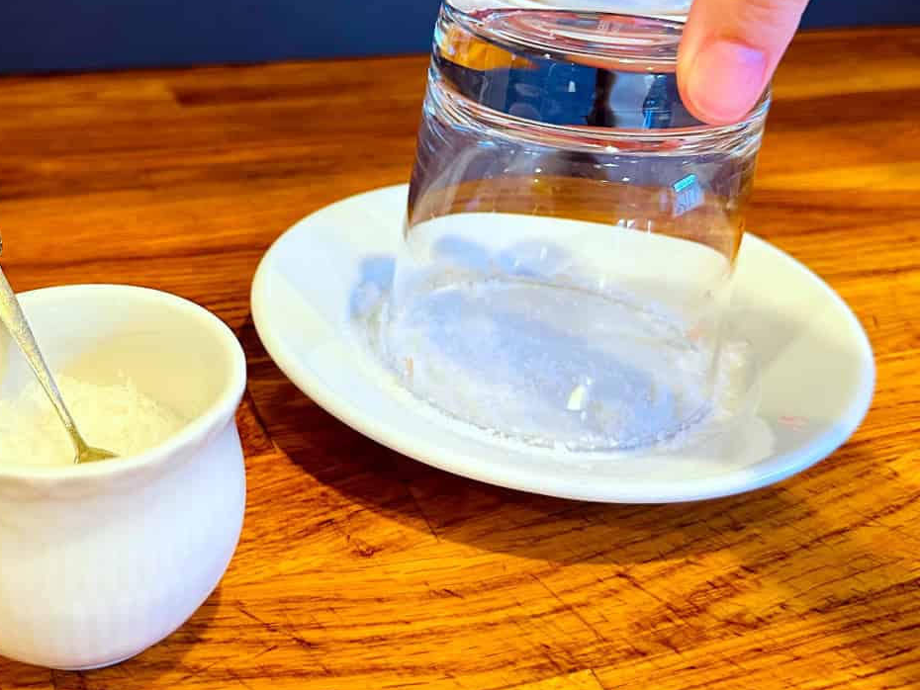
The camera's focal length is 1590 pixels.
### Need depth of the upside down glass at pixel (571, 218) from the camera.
17 in

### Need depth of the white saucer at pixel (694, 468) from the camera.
14 in

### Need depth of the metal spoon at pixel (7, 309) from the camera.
12 in

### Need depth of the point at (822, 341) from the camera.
16 in

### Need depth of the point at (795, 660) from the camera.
13 in

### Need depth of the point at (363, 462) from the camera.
15 in

